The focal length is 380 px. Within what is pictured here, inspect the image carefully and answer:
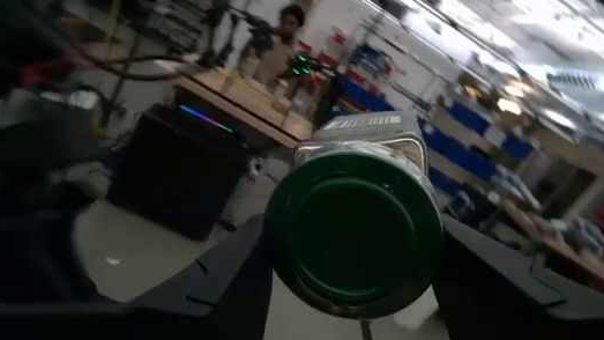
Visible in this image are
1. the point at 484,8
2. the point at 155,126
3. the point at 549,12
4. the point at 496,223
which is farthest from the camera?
the point at 484,8

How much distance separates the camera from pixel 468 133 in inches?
213.96

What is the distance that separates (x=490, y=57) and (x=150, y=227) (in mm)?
5088

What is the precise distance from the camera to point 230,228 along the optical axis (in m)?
2.49

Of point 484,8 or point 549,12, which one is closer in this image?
point 549,12

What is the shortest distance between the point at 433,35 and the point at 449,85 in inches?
29.15

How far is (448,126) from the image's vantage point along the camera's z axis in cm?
543.4

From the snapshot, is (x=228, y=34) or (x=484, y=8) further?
(x=484, y=8)

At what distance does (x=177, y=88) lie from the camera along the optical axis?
234.5 centimetres

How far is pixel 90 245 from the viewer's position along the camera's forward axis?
5.799 feet

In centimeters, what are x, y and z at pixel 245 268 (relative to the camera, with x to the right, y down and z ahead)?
(-1.1, 1.9, 7.4)

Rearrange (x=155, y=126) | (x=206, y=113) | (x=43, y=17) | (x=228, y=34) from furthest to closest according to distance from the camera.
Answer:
(x=228, y=34), (x=206, y=113), (x=155, y=126), (x=43, y=17)

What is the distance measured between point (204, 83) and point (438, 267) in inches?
89.30

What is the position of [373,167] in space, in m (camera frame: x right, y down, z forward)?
(0.017, -0.001, 0.087)

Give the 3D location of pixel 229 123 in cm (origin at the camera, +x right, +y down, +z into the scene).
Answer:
(-45.5, -29.4, 237.2)

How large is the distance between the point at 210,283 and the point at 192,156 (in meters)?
1.98

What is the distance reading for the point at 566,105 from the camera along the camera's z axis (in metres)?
5.25

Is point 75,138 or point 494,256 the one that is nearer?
point 494,256

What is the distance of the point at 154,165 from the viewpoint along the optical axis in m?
1.97

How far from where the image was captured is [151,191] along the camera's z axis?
2.03m

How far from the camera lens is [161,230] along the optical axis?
2119mm

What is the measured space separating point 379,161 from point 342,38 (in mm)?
5389

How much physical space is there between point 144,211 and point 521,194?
128.38 inches
